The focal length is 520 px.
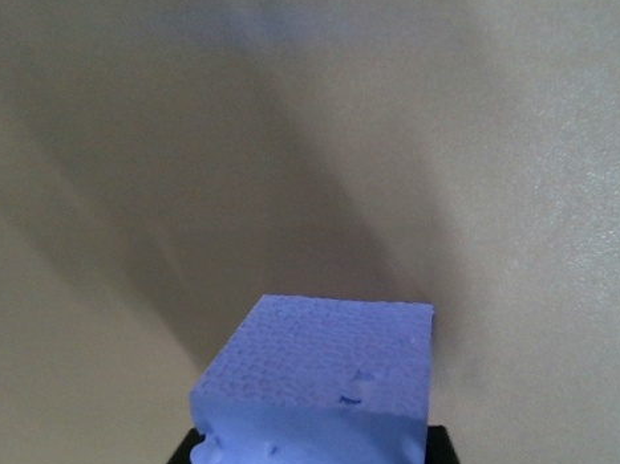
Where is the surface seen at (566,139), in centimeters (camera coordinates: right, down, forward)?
(7.3, -2.6, 14.2)

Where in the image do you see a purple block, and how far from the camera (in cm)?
(316, 450), 11.9 cm

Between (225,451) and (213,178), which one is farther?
(213,178)

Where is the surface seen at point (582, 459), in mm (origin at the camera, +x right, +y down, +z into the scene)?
(96, 81, 170)

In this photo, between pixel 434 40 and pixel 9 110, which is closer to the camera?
pixel 434 40

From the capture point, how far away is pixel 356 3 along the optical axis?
0.14 meters

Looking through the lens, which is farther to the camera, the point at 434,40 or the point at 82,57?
the point at 82,57

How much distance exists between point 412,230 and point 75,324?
0.13m

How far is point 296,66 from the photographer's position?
0.504 feet

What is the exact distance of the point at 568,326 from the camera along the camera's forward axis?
15.7cm

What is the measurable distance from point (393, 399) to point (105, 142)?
12.4cm

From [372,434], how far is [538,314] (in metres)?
0.08

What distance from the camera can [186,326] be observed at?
0.19 metres

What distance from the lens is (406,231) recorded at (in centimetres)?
16.1

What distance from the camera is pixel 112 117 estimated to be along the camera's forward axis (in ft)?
0.56

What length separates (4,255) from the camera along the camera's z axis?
0.651 ft

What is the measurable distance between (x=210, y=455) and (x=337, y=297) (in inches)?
2.60

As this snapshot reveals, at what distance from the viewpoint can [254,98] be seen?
0.522 ft
